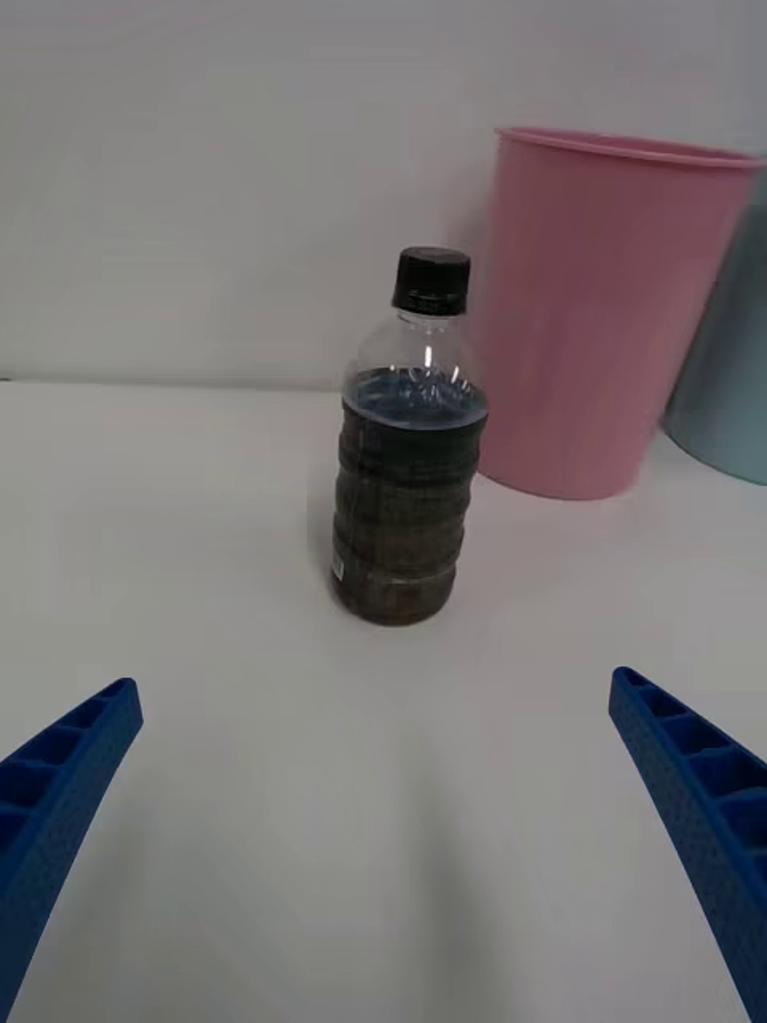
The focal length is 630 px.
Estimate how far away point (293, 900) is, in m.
0.213
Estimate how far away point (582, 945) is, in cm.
20.8
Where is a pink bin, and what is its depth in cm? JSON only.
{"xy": [598, 314], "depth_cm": 38.2}
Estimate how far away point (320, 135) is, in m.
0.464
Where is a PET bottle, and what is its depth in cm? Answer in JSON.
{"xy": [406, 462], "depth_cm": 27.6}
